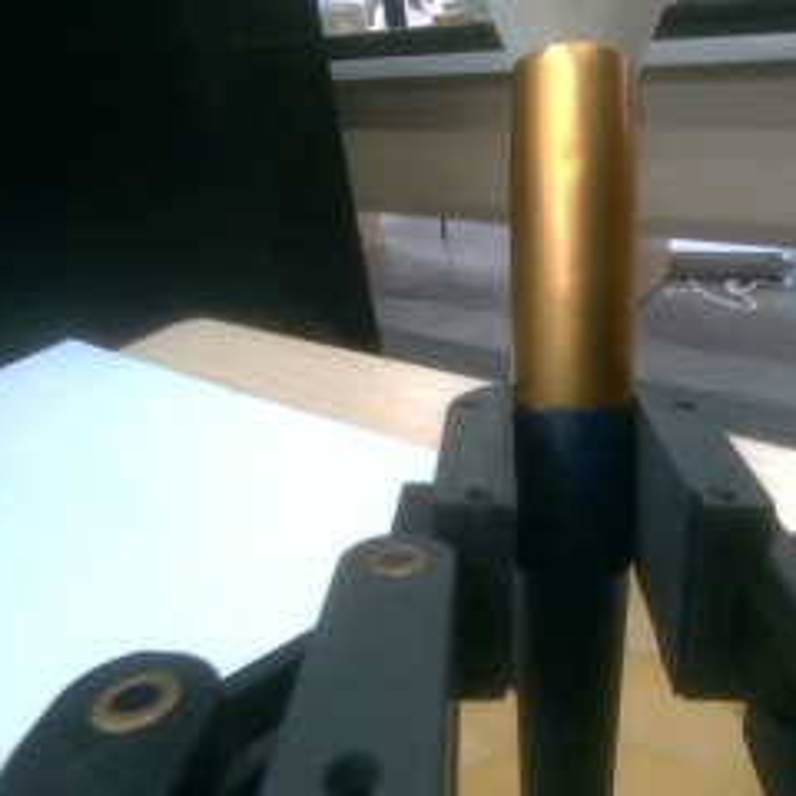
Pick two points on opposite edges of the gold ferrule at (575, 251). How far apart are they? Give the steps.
Real size: about 4.1 cm
Edge pixels: (575, 44), (575, 406)
Size in pixels = 406 - 44 = 362 px
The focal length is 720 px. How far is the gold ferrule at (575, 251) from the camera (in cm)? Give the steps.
Distance = focal length * real size / size in pixels = 720 * 4.1 / 362 = 8.2 cm
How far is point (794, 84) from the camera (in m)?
1.216
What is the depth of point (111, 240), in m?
1.037
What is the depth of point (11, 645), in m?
0.264
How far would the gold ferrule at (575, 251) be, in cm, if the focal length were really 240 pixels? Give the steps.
Distance = focal length * real size / size in pixels = 240 * 4.1 / 362 = 2.7 cm
